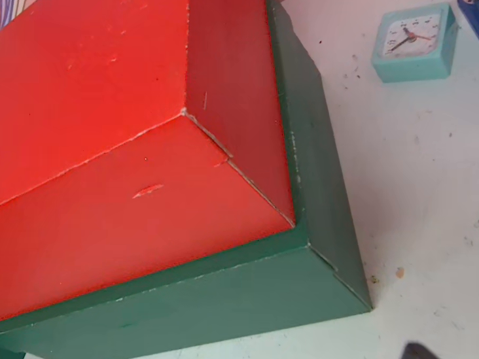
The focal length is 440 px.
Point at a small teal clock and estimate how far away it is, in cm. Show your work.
Position in the image: (413, 50)
Edge pixels: (412, 9), (417, 79)
Apparent size = sqrt((417 - 412)**2 + (79 - 9)**2) = 70 px
True size ~ 6.7 cm
Depth = focal length * true size / apparent size = 440 * 6.7 / 70 = 42.1 cm
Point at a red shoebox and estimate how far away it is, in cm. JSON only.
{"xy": [99, 161], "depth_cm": 23.2}
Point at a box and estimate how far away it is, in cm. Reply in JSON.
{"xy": [283, 281], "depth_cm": 29.5}
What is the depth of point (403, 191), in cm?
36.6
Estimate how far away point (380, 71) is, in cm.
42.8
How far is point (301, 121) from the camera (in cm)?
34.1
